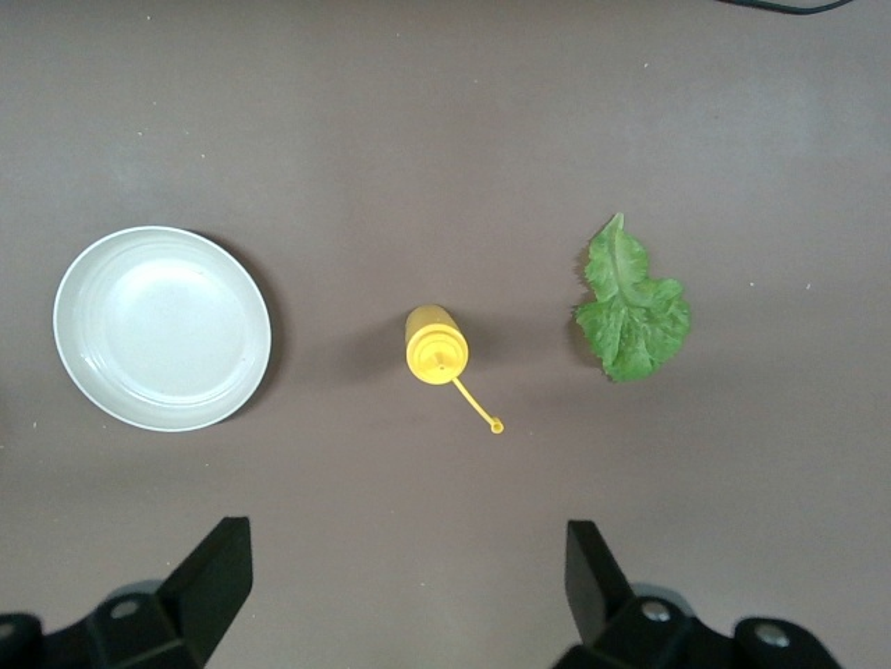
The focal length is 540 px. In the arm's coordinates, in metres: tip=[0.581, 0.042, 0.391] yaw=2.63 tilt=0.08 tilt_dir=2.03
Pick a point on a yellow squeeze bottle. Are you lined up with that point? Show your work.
Yellow squeeze bottle: pixel (437, 351)
Where the gripper would land: (409, 362)
Error right in the picture ≈ 0.021 m
Error up in the picture ≈ 0.010 m
Picture right, in the arm's axes = (cos(yaw), sin(yaw)) = (cos(2.63), sin(2.63)) = (-0.872, 0.490)
Picture up, in the arm's axes = (-sin(yaw), cos(yaw)) = (-0.490, -0.872)
Move = error right × picture right + error up × picture up = 0.021 × (-0.872, 0.490) + 0.010 × (-0.490, -0.872) = (-0.023, 0.002) m
Target = tip + move = (0.581, 0.042) + (-0.023, 0.002) = (0.558, 0.044) m
Distance to move = √((-0.023)² + 0.002²) = 0.023 m
Lined up (within 0.02 m)? 0.023 ≥ 0.02, so no
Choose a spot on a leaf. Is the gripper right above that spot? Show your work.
Leaf: pixel (635, 326)
Where the gripper would land: (409, 362)
Error right in the picture ≈ 0.233 m
Error up in the picture ≈ 0.004 m
Picture right, in the arm's axes = (cos(yaw), sin(yaw)) = (cos(2.63), sin(2.63)) = (-0.872, 0.490)
Picture up, in the arm's axes = (-sin(yaw), cos(yaw)) = (-0.490, -0.872)
Move = error right × picture right + error up × picture up = 0.233 × (-0.872, 0.490) + 0.004 × (-0.490, -0.872) = (-0.205, 0.111) m
Target = tip + move = (0.581, 0.042) + (-0.205, 0.111) = (0.376, 0.153) m
Distance to move = √((-0.205)² + 0.111²) = 0.233 m
Lined up (within 0.02 m)? 0.233 ≥ 0.02, so no
